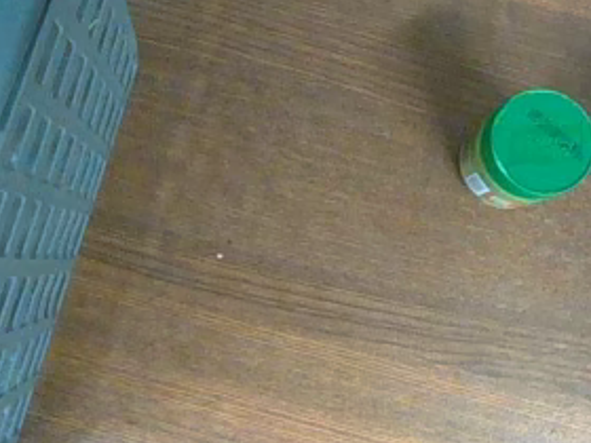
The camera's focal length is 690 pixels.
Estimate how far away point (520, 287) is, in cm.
49.1
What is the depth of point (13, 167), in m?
0.28
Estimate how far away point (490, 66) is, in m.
0.52
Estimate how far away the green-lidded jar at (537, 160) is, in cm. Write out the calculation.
Real size ~ 6.4 cm
Endpoints: (492, 115), (567, 190)
Size in pixels = sqrt((567 - 492)**2 + (190 - 115)**2) = 106 px
Depth = focal length * real size / size in pixels = 690 * 6.4 / 106 = 41.7 cm
